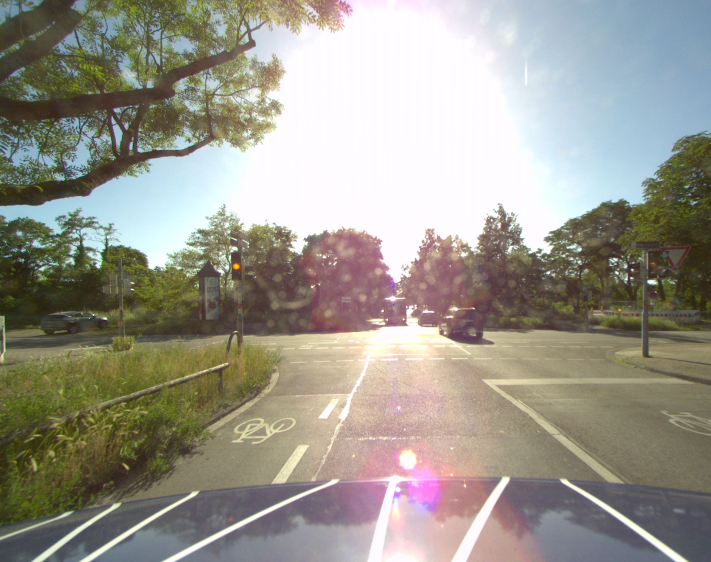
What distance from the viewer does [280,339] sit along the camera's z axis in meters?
19.0

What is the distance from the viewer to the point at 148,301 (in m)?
41.4

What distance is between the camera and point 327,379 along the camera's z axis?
25.7ft

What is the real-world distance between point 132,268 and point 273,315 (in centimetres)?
2322

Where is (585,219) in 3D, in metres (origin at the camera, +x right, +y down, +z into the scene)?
(30.14, -8.05, 40.89)

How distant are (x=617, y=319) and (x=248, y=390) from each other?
2857 centimetres

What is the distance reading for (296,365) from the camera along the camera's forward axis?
10201mm

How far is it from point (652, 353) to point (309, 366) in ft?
32.4

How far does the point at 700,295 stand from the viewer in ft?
129

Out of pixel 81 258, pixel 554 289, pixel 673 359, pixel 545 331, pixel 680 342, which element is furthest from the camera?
pixel 554 289

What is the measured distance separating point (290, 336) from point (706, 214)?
66.3 ft

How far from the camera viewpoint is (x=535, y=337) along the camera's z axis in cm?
1512

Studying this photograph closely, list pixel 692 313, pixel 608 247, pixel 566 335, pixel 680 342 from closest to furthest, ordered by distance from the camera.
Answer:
pixel 680 342 < pixel 566 335 < pixel 692 313 < pixel 608 247

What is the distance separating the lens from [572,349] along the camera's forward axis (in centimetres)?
1071

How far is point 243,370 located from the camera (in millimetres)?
6983

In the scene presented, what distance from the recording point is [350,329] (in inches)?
1083

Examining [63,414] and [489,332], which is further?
[489,332]

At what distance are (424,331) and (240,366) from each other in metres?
14.4

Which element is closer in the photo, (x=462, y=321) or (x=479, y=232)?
(x=462, y=321)

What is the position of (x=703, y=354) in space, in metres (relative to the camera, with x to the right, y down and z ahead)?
(9.43, 1.96, 7.77)

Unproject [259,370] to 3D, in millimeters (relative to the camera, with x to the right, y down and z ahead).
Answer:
(-2064, 1988, 7461)

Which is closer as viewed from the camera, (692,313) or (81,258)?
(692,313)

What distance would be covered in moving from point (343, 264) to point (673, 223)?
35.0m
